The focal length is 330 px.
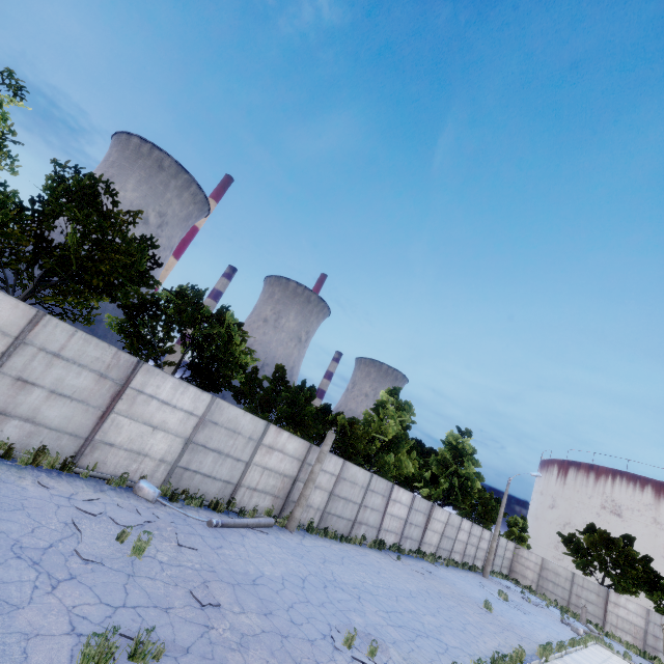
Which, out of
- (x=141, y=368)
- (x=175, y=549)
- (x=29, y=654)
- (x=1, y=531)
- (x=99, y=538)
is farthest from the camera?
(x=141, y=368)

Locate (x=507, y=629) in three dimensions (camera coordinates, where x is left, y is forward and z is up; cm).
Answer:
(-862, 1628, -1458)

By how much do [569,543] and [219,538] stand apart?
147 feet

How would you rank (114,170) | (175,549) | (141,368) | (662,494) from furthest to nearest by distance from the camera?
1. (662,494)
2. (114,170)
3. (141,368)
4. (175,549)

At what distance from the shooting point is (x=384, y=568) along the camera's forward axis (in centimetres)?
1644

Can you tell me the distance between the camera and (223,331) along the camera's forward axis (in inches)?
683

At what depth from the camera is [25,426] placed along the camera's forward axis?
948 centimetres

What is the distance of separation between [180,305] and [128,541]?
1217 cm

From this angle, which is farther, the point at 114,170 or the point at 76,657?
the point at 114,170

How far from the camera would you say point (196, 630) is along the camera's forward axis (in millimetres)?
5984

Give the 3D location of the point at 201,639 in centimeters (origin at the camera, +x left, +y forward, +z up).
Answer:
(228, 582, -539)

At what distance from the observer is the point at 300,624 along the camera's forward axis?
7824mm

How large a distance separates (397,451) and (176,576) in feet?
67.0

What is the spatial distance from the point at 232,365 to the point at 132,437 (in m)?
6.89

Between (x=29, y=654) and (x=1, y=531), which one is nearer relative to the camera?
(x=29, y=654)

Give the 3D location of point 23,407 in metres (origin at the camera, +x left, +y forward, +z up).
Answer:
(8.77, 9.43, -2.14)

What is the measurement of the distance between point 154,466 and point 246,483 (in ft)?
13.5

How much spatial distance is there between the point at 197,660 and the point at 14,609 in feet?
9.04

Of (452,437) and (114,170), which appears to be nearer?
(452,437)

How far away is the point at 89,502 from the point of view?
28.5 feet

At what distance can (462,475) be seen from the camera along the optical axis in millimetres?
33188

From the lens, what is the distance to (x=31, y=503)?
24.2ft

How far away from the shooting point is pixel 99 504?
8812 millimetres
